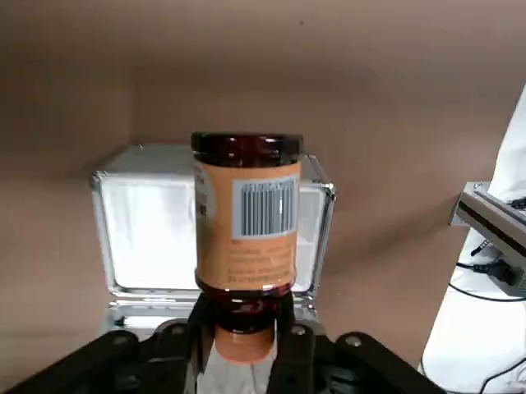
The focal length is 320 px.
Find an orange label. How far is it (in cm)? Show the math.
Location: (245, 205)
Endpoints: (246, 290), (247, 168)
Apparent size = √((247 − 246)² + (290 − 168)²) = 122 px
True size ≈ 4.4 cm
Distance = focal length × true size / apparent size = 320 × 4.4 / 122 = 11.5 cm
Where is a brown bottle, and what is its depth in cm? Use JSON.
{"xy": [247, 172], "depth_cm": 10.7}
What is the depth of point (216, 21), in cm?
36.0
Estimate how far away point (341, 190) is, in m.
0.46
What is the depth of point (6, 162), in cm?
41.6
